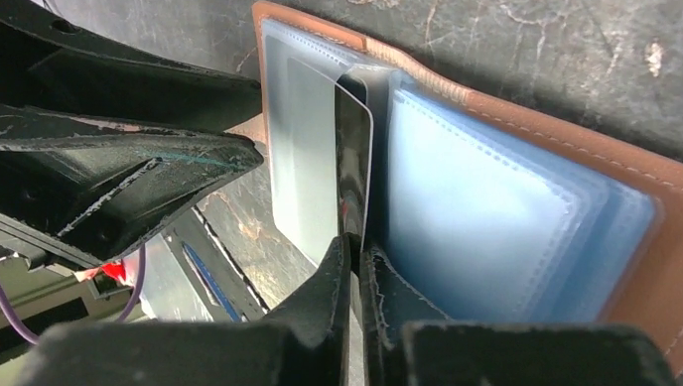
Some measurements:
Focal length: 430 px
Is the spot at (518, 23) more in the foreground than the spot at (326, 120)? Answer yes or no. Yes.
Is the spot at (653, 268) more in the foreground than the black card near (352, 146)? Answer yes or no. Yes.
Is the spot at (405, 89) more in the foreground than the spot at (678, 261)? Answer yes or no. No.
Is the spot at (477, 47) more in the foreground than the spot at (310, 161)? Answer yes or no. Yes.
In three-dimensional space, how far apart are the spot at (477, 47) and the black card near (352, 146)? A rough figure will do. 5 cm.
